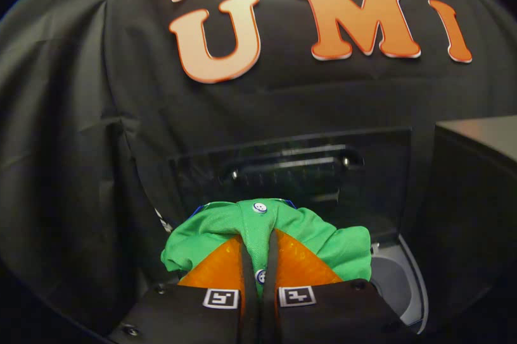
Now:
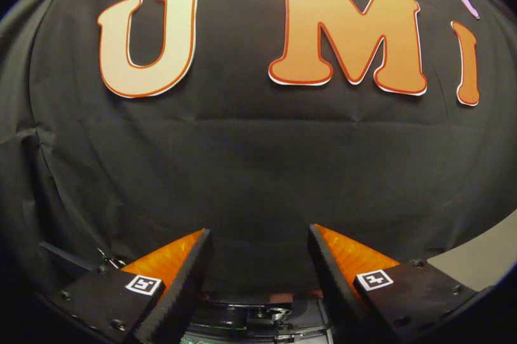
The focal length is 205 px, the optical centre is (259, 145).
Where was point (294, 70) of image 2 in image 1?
[328, 50]
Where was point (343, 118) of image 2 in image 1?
[367, 78]
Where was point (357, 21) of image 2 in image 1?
[359, 14]
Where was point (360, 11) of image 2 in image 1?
[359, 6]
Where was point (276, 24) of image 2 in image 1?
[309, 22]
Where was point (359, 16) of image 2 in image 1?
[359, 10]
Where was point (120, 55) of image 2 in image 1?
[199, 52]
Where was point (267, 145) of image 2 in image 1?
[321, 101]
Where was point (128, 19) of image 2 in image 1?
[201, 26]
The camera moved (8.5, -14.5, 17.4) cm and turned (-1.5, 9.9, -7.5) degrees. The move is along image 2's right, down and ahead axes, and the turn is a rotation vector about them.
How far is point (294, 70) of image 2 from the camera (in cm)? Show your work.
Same point in image 1: (328, 50)
Lens distortion: too large to triangulate
Depth by eye ~ 36.7 cm
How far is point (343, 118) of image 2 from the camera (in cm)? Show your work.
Same point in image 1: (367, 78)
Lens distortion: too large to triangulate
Depth by eye ~ 39.8 cm
